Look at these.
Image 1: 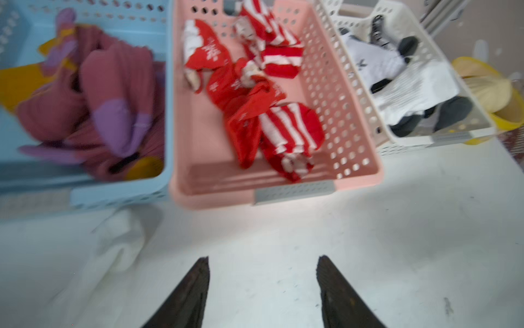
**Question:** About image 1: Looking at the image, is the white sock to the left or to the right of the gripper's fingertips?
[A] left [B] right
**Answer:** B

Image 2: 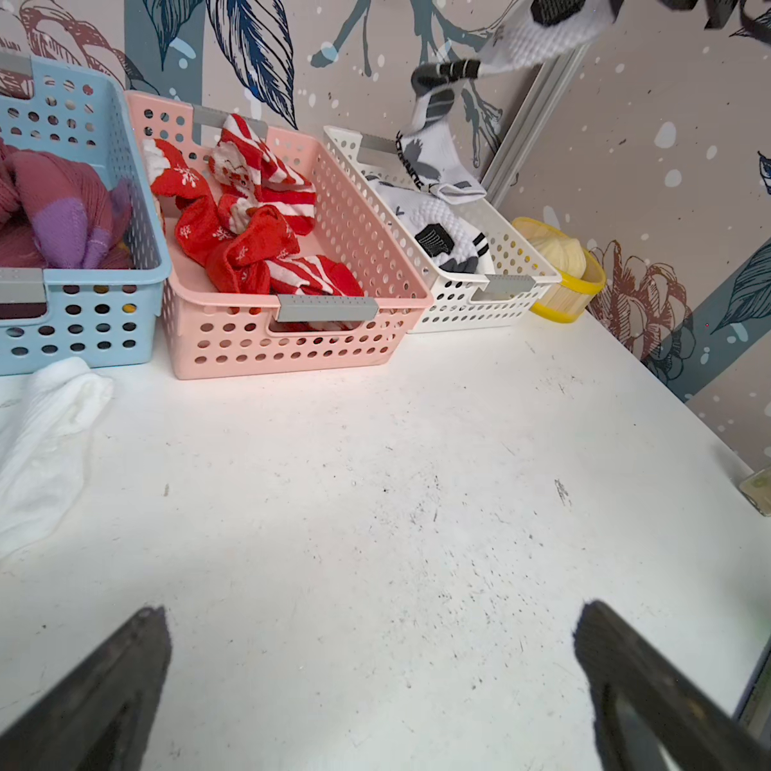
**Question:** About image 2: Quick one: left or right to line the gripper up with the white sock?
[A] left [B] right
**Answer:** A

